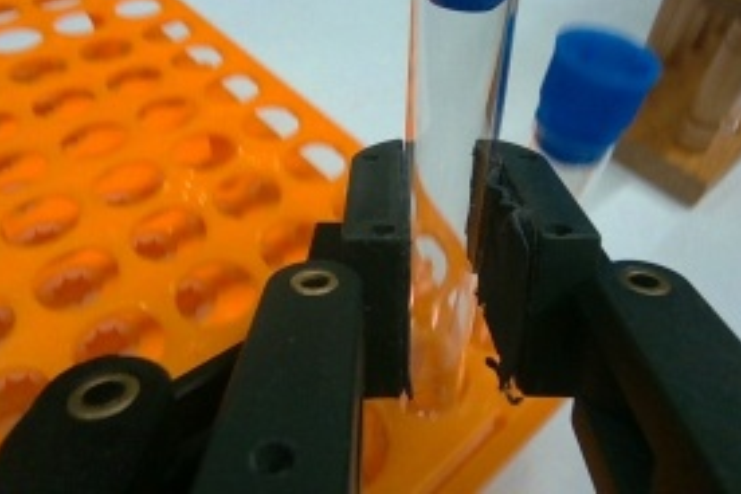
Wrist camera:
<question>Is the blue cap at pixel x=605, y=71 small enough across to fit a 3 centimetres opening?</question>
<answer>yep</answer>
